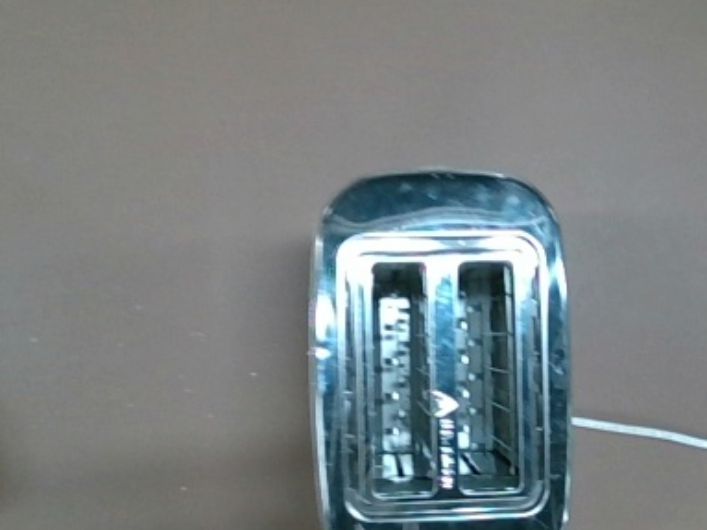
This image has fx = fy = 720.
Prompt: The point at x=128, y=71 and the point at x=514, y=229: which of them is farther from the lens? Tell me briefly.
Response: I'd go with the point at x=128, y=71.

Prompt: The point at x=41, y=111 is how far from the point at x=530, y=410? Tell me briefly.
Response: 47.4 cm or so.

Prompt: Depth of the point at x=530, y=410 from the viewer? Tell me briefly.
Response: I'd estimate 42.3 cm.

Prompt: Depth to the point at x=547, y=178, please. Tell me briefly.
Response: 61.2 cm from the camera.

